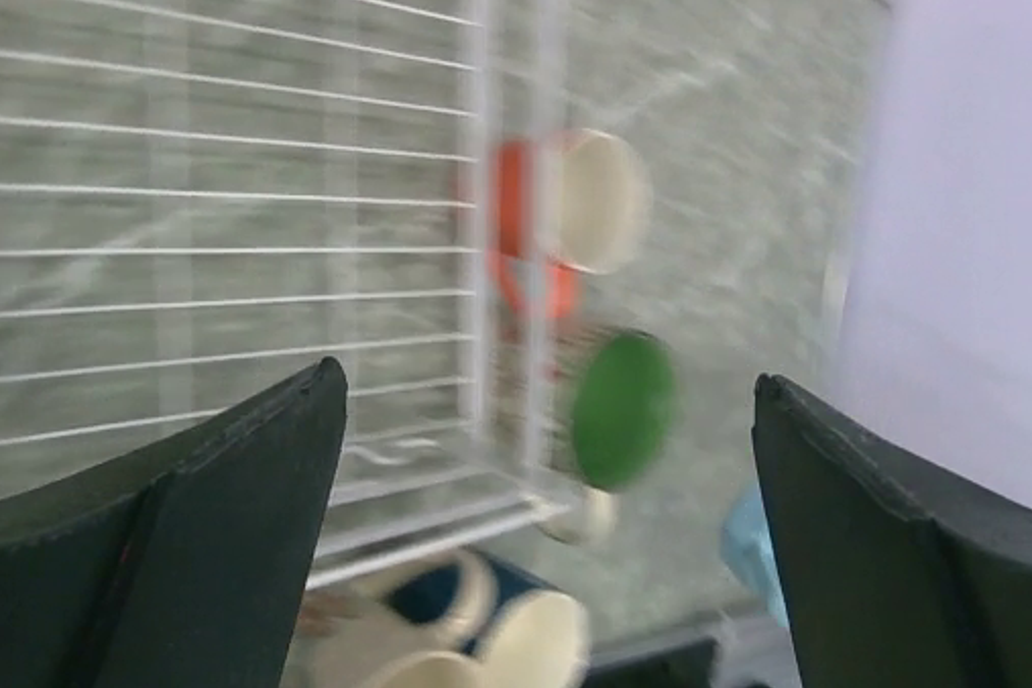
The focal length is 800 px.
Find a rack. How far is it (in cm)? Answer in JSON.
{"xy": [218, 9], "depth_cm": 40.9}
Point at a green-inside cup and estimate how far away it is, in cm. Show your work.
Position in the image: (619, 418)
Endpoints: (604, 489), (639, 332)
Size in the image = √((639 − 604)² + (489 − 332)²) = 161 px
Real size ≈ 10.1 cm
Depth = focal length × real size / size in the image = 800 × 10.1 / 161 = 50.2 cm
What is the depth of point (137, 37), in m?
0.385
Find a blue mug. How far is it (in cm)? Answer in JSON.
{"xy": [530, 646], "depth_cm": 47.6}
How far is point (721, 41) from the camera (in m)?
0.698
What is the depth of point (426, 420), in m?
0.527
